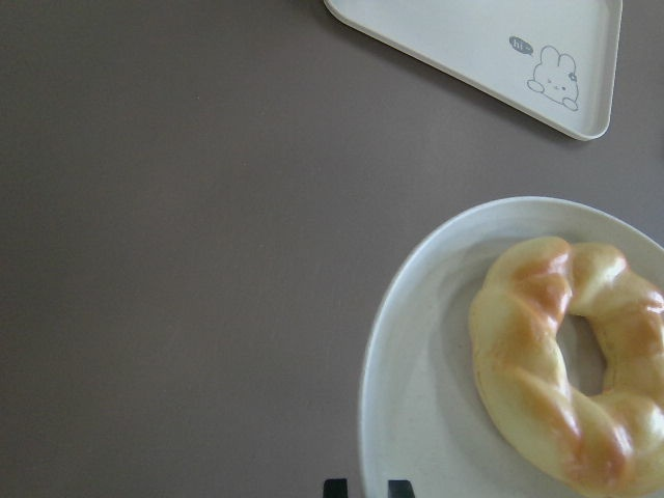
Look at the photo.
Looking at this photo, would you say the spot at (38, 418) is nearer to the camera than the spot at (461, 255)?
(a) Yes
(b) No
Answer:
b
how far away is the spot at (141, 364) from the camera in this shot
(a) 65.1 cm
(b) 30.8 cm
(c) 292.3 cm
(d) 138.0 cm
Answer:
b
Tell me how far into the scene the spot at (398, 98) sits, measured from the camera.
(a) 41.7 cm
(b) 59.5 cm
Answer:
a
Give me the range from the camera to the spot at (516, 301).
(a) 39.7 cm
(b) 18.8 cm
(c) 8.9 cm
(d) 83.9 cm
Answer:
b
Which of the spot at (282, 309) or the spot at (509, 17) is the shorter distance from the camera?
(a) the spot at (509, 17)
(b) the spot at (282, 309)
Answer:
b
